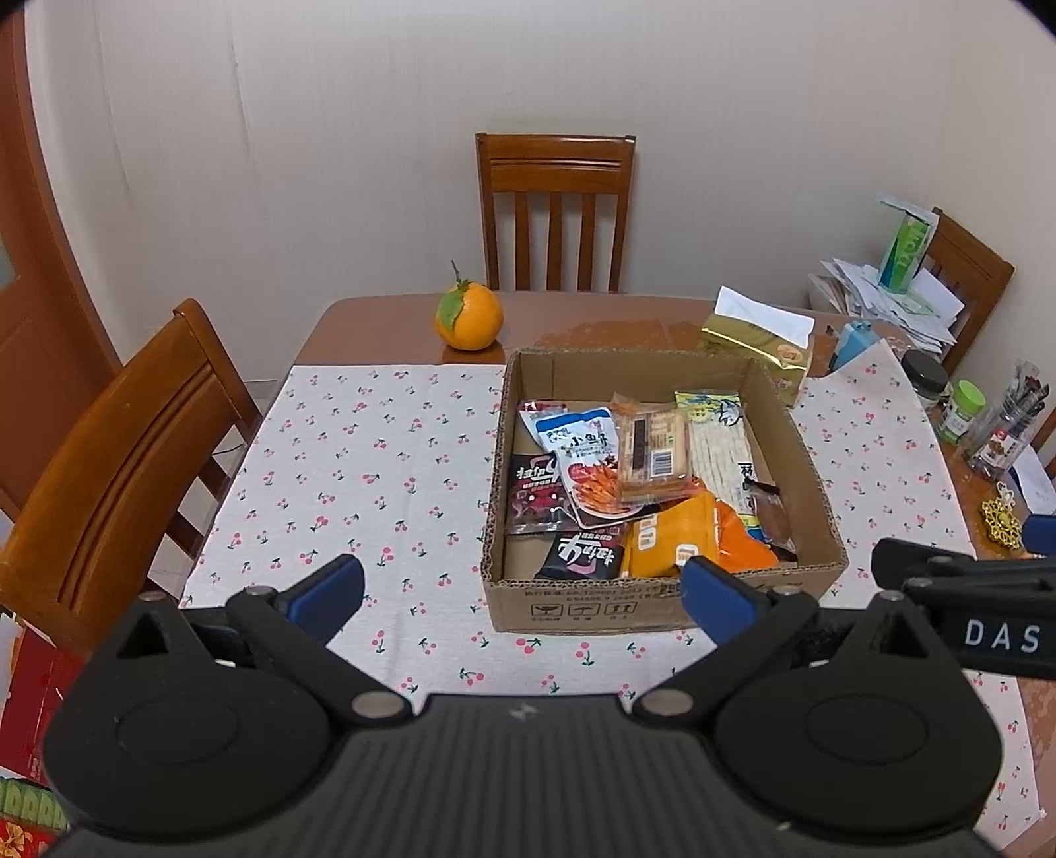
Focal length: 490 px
Question: Could you work out how the cardboard box seen at (x=522, y=603) must move to reach the orange seen at (x=467, y=320), in terms of the camera's left/right, up/down and forward/back? Give it in cm.
Answer: left: 6.2 centimetres, up: 24.2 centimetres, forward: 24.4 centimetres

Question: I'm curious, is the orange seen at (x=467, y=320) narrower than 20 centimetres? (yes/no)
Answer: yes

